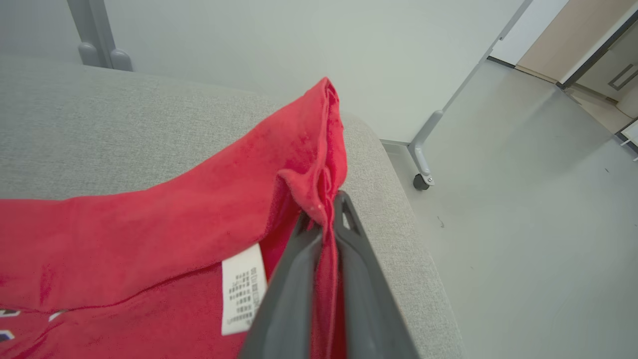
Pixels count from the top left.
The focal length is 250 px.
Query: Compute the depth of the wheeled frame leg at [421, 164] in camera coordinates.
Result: around 965 millimetres
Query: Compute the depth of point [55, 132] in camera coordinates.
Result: around 233 millimetres
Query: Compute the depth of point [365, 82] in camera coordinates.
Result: around 732 millimetres
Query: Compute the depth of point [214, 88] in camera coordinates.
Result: around 373 millimetres
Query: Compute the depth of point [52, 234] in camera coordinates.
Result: around 167 millimetres
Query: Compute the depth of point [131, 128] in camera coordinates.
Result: around 265 millimetres
